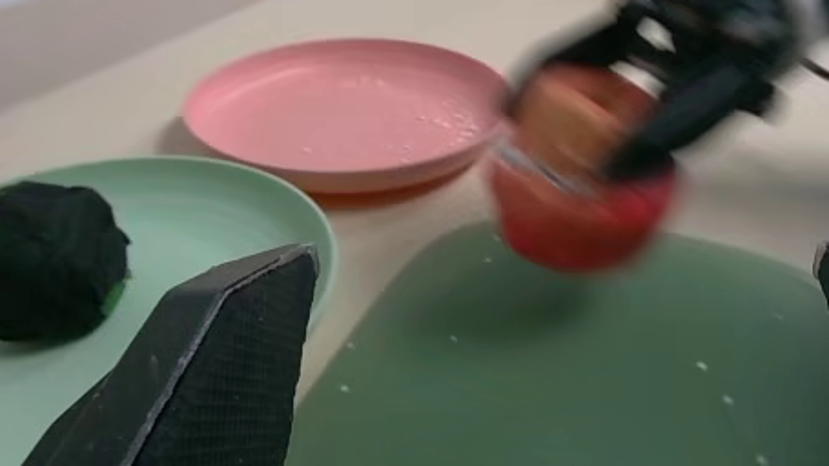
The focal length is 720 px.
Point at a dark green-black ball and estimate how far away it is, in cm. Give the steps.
Pixel: (37, 250)
Edge pixels: (37, 182), (37, 339)
Apparent size = 339 − 182 = 157 px
True size ≈ 5.9 cm
Depth = focal length × true size / apparent size = 720 × 5.9 / 157 = 27.1 cm
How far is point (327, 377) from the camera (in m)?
0.26
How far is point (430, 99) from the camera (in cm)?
47.5
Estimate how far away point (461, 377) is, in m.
0.27
